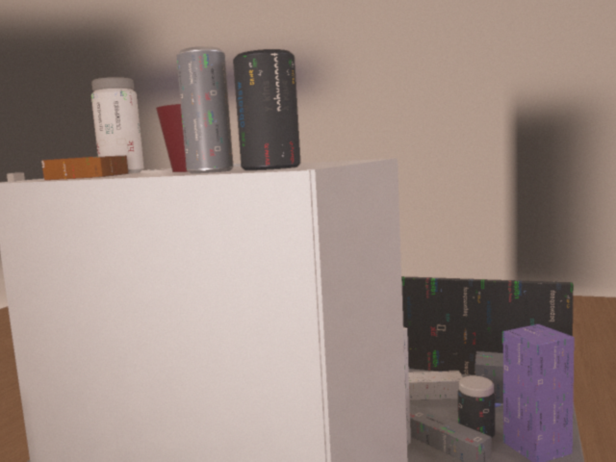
What's the depth to the jar near (117, 120) in meters? Leave out the unit. 0.758
Between the jar near (117, 120) and pixel (401, 441), how far is it in meters? Leave out the unit. 0.585
I'm wondering how far the can near (267, 110) is from the box near (85, 167). (Unit: meters) Leave out the unit. 0.284
Estimate the camera's range to the box near (85, 167). (Unit: meters) Leave out the unit. 0.693
Say the depth of the can near (267, 110). (Unit: meters) Leave out the unit. 0.558
Distance of pixel (401, 441) from the lens in meters? Leave out the unit. 0.726
